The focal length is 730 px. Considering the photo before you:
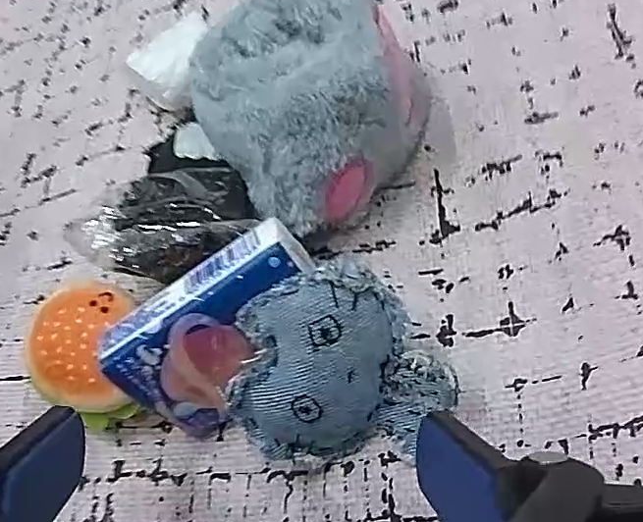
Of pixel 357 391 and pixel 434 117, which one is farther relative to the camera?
pixel 434 117

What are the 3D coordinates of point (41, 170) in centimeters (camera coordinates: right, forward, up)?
(-14.3, 35.6, 4.7)

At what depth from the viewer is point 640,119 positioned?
0.239m

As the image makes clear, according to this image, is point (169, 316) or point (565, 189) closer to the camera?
point (169, 316)

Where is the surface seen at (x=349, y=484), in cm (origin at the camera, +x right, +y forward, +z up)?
(1.0, 21.9, -6.9)

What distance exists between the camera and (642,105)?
0.789 feet

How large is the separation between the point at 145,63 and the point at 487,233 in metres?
0.175

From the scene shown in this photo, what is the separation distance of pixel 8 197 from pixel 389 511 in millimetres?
259

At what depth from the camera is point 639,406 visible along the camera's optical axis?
0.194 metres

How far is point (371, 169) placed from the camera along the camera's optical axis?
245mm

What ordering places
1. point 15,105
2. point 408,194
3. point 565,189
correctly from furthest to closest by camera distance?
point 15,105 > point 408,194 > point 565,189

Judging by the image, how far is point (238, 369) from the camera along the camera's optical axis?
0.742 feet

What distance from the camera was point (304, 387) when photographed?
8.13 inches

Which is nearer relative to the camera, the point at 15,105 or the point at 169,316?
the point at 169,316

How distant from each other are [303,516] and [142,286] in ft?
0.394

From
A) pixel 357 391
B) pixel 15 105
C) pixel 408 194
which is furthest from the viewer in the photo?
pixel 15 105

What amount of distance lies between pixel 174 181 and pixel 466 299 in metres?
0.112

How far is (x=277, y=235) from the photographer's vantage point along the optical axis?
0.211m

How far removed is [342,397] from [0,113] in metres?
0.301

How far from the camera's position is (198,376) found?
225 mm

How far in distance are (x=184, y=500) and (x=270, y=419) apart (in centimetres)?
5.5

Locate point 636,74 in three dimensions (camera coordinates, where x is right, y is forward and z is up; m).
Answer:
(0.117, 0.247, 0.068)

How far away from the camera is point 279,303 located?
0.683 feet
